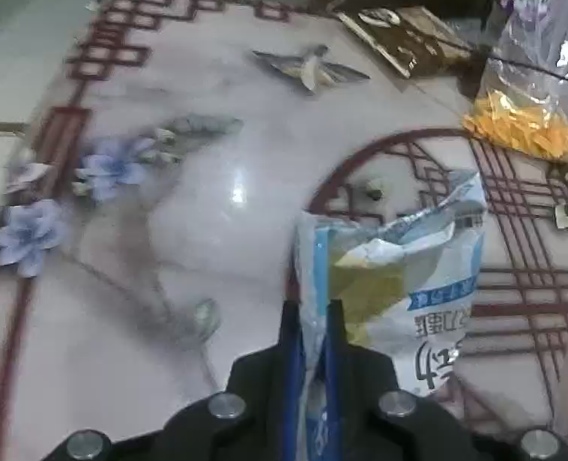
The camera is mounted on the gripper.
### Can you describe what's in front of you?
My dark gripper is at a blue, white and yellow wrapper on a pale, glossy surface decorated with flowers, a bird and dark red lattice patterns. Toward the back there is a dark brown and gold packet, and a clear bag with orange-yellow pieces in it sits at the upper right.

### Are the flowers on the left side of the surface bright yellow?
No, the flowers on the left are a pale blue-violet.

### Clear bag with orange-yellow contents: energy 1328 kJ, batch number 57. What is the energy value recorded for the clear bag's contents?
1328 kJ

### The dark flat packet at (409, 43) from the point at (169, 208), distance, in centimetres? Digits only.
34.5

### how far away is the torn blue-and-white snack wrapper at (409, 283) from the camera in this shot
Measure in centimetres. Digits only.
14.6

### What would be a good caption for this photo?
A robot gripper reaches a printed wrapper on a decorated surface.

